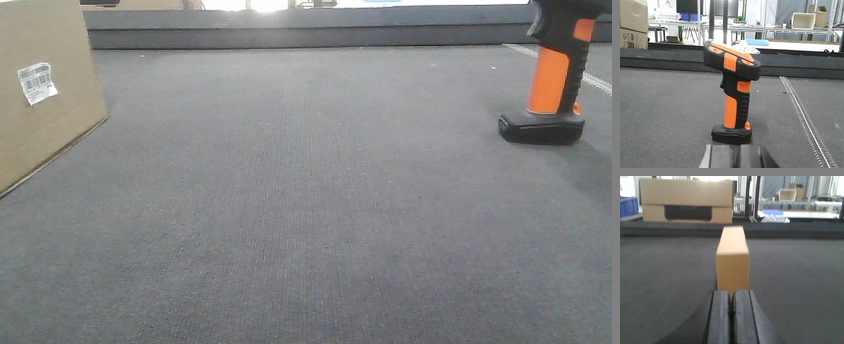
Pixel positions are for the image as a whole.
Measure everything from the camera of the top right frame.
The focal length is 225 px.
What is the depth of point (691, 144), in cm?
41.3
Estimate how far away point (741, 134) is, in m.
0.420
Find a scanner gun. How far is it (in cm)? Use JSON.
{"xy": [733, 94], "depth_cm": 40.6}
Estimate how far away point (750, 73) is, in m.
0.374
